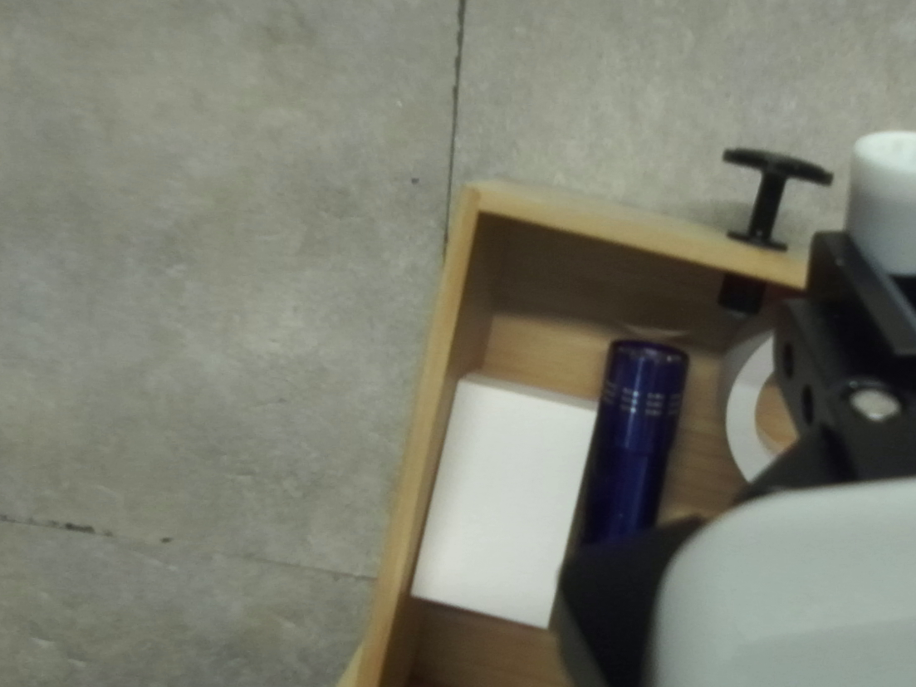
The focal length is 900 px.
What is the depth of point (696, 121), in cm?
28.8
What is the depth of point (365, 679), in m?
0.254
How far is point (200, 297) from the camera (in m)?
0.321
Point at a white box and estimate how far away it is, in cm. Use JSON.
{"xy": [506, 488], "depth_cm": 26.4}
